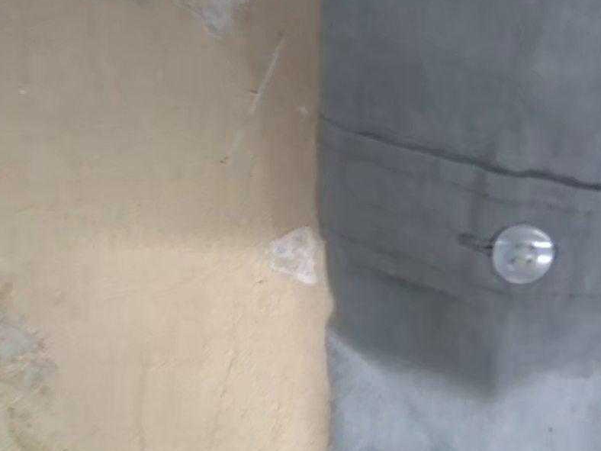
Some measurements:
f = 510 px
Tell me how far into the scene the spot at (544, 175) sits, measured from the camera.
roughly 10.6 centimetres
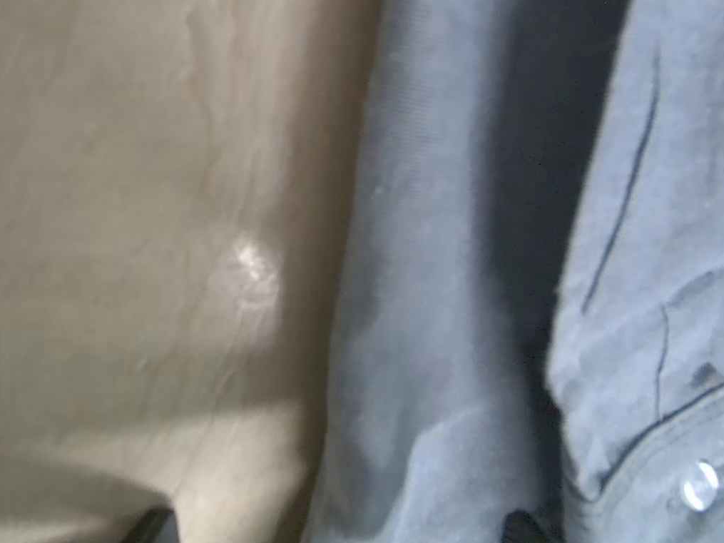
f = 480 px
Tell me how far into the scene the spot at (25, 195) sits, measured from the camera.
roughly 5.8 centimetres
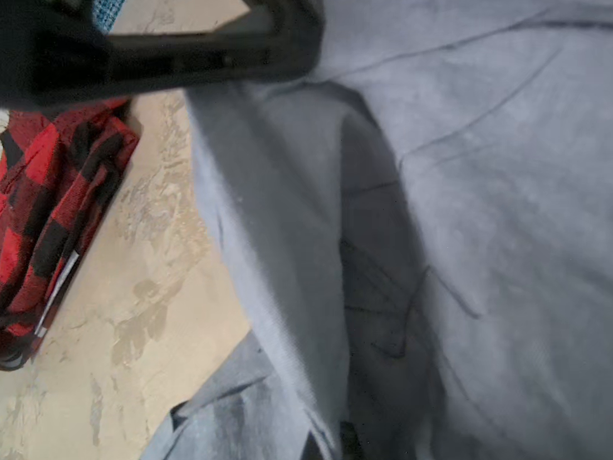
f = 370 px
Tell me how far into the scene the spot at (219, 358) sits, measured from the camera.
roughly 17.1 centimetres
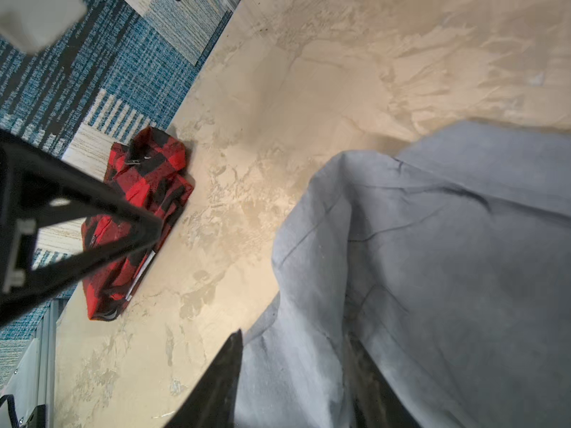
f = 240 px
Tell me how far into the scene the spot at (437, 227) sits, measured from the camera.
roughly 13.3 centimetres
